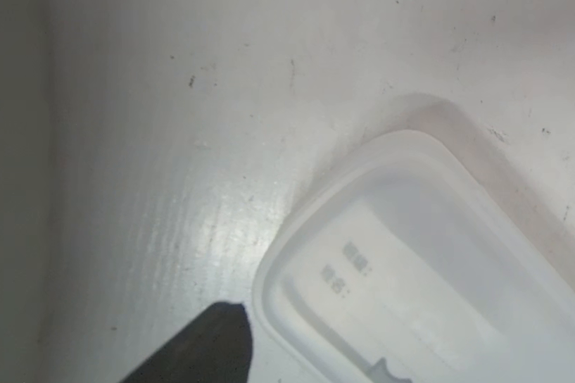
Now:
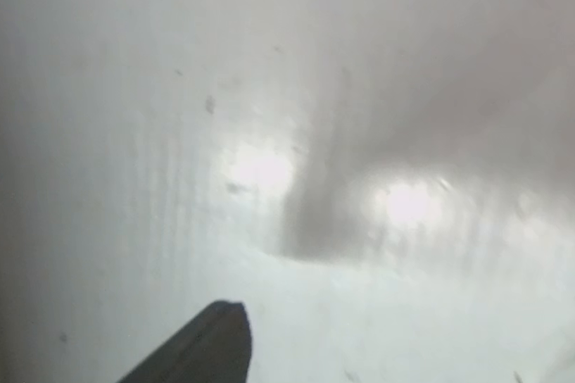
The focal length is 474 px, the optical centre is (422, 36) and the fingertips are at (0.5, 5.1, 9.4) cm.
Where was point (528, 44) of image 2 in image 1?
[411, 48]
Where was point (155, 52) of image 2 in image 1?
[156, 42]
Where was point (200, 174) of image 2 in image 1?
[176, 136]
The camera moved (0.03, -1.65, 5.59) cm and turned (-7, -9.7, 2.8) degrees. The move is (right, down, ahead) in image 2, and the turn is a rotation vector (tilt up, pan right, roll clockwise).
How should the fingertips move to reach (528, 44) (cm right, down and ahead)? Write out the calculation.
In image 1: (411, 48)
Lens distortion: small
Without the rotation = (411, 48) rotated by (7, 9.7, -2.8) degrees = (491, -12)
Shift in y = -12 - 44 = -56 px
Pixels from centre = -12 - 36 = -48 px
Depth = (focal length * move down - pixels from centre * move ahead) / shift = (474 * (-1.65) - (-48) * 5.59) / (-56) = (-782.1 - (-268.32)) / (-56) = -513.78 / (-56) = 9.2 cm
Right of the camera = (x - centre x) * depth / focal length = (528 - 422) * 9.2 / 474 = 2.1 cm
Down from the camera = (y - centre y) * depth / focal length = (44 - 36) * 9.2 / 474 = 0.2 cm
From the fingertips = (right, down, depth) - fingertips = (2.1, 0.2, 9.2) - (0.5, 5.1, 9.4) = (1.6, -4.9, -0.2) cm
Between the fingers? no
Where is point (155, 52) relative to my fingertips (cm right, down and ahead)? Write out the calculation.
In image 1: (156, 42)
Lens distortion: small
Without the rotation = (156, 42) rotated by (7, 9.7, -2.8) degrees = (252, -4)
Shift in x = 252 - 155 = 97 px
Pixels from centre = 252 - 422 = -170 px
Depth = (focal length * move right - pixels from centre * move ahead) / shift = (474 * 0.03 - (-170) * 5.59) / 97 = (14.22 - (-950.3)) / 97 = 964.52 / 97 = 9.9 cm
Right of the camera = (x - centre x) * depth / focal length = (155 - 422) * 9.9 / 474 = -5.6 cm
Down from the camera = (y - centre y) * depth / focal length = (52 - 36) * 9.9 / 474 = 0.3 cm
From the fingertips = (right, down, depth) - fingertips = (-5.6, 0.3, 9.9) - (0.5, 5.1, 9.4) = (-6.1, -4.8, 0.5) cm
Between the fingers? no
